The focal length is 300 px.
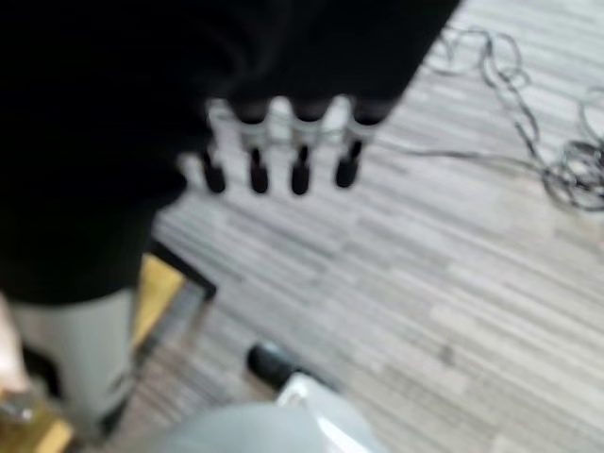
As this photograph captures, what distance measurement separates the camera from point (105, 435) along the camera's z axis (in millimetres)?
121

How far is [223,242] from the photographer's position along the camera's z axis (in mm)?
723

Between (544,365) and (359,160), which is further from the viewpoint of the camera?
(544,365)

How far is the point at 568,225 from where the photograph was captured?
2.262ft

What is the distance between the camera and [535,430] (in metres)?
0.528

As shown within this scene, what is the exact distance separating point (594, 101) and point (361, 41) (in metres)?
1.206

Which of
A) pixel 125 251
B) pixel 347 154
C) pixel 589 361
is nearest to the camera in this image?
pixel 125 251

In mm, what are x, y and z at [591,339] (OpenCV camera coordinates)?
(602, 198, 586)

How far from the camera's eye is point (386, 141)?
2.691 feet

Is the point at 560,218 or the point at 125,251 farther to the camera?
the point at 560,218

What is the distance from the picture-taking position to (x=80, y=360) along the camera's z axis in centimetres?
8.0

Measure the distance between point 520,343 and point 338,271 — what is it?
38.0 centimetres

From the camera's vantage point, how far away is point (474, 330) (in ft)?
1.986

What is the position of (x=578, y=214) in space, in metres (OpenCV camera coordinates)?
(0.681, -0.060, 0.699)

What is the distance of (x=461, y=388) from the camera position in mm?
564

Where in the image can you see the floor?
(453,283)

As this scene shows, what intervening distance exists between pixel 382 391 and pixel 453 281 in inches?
10.98

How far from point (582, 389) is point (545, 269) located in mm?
239
